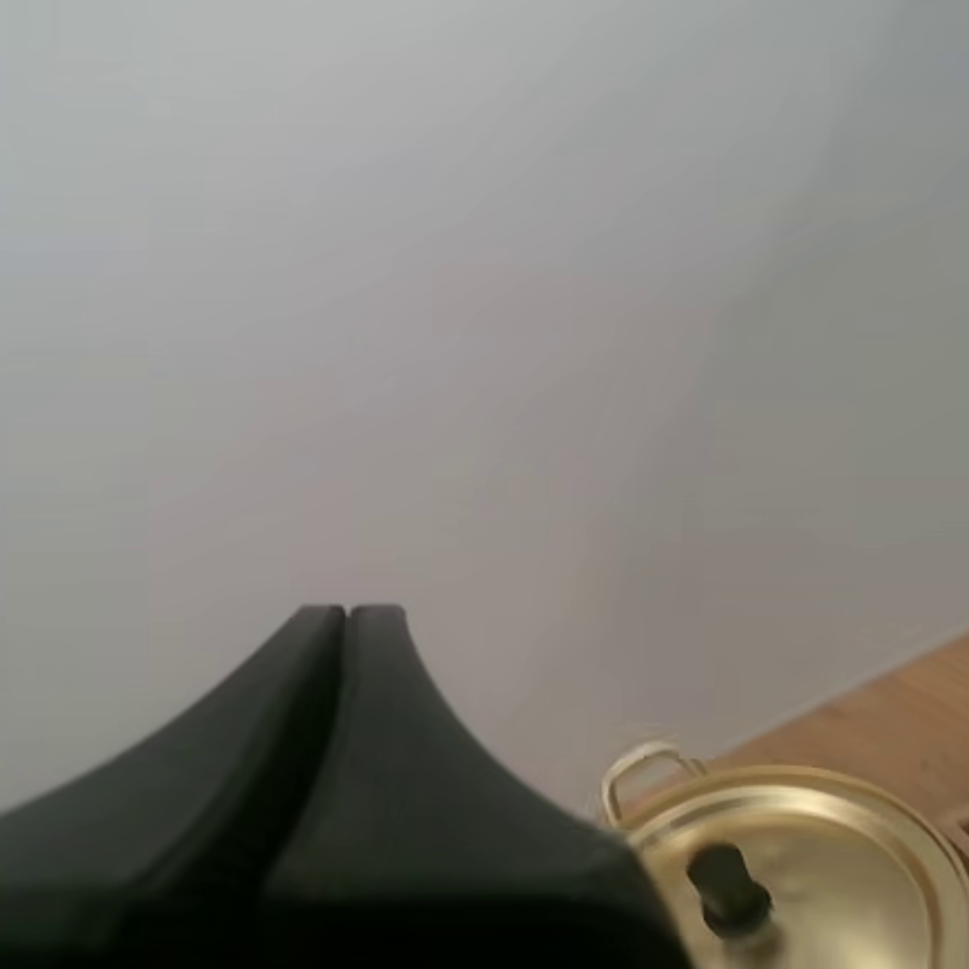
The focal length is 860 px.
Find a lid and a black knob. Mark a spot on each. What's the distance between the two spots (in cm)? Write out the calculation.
Lid: pixel (782, 866), depth ≈ 35.9 cm
Black knob: pixel (733, 899), depth ≈ 33.4 cm
Gap in the image plane ≈ 2.9 cm
Depth gap = 35.9 - 33.4 = 2.5 cm
Total distance = √(gap in the image plane² + depth gap²) = √(2.9² + 2.5²) = 3.8 cm
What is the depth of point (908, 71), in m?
0.50
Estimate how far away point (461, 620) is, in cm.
52.7
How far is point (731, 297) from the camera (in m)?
0.51
